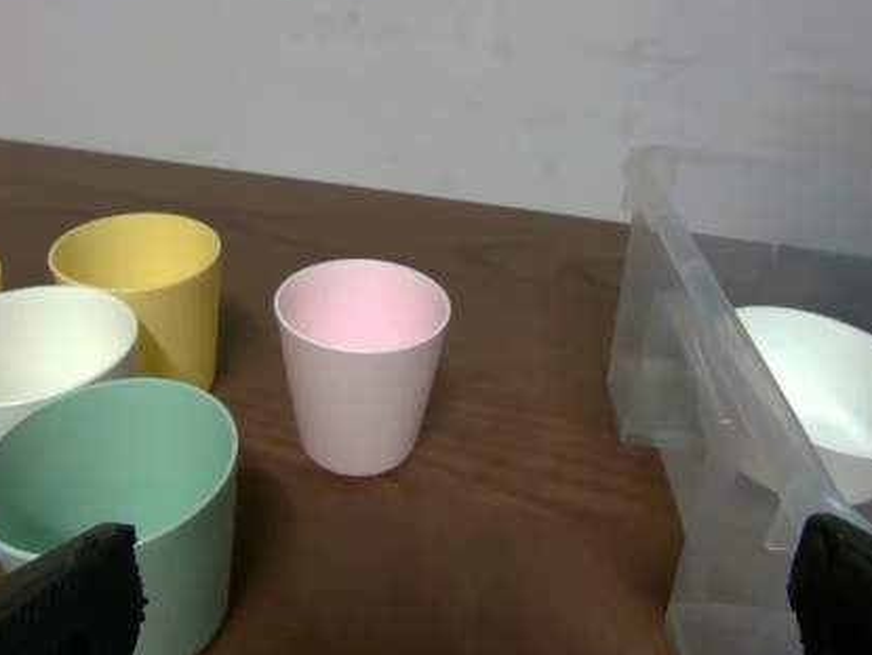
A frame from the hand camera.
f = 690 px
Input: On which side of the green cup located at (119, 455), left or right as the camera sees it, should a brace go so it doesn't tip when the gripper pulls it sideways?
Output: right
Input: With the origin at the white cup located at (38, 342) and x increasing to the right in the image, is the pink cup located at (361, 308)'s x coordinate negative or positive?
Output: positive
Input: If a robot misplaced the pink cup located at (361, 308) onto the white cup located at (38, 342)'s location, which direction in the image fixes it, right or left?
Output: right
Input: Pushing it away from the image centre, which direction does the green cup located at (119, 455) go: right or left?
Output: left
